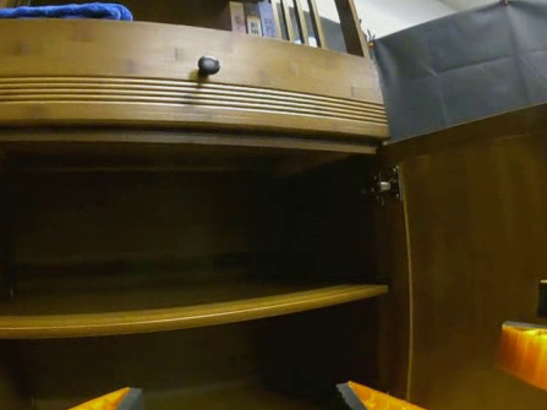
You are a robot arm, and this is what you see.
### Point (122, 126) is how far from the camera in centimeters?
38.7 centimetres

### Depth ordering question: point (294, 85) in front of point (153, 82) relative to the camera? Yes or no?
no

### Say which is more distant from the camera: point (334, 238) or point (193, 32).
point (334, 238)

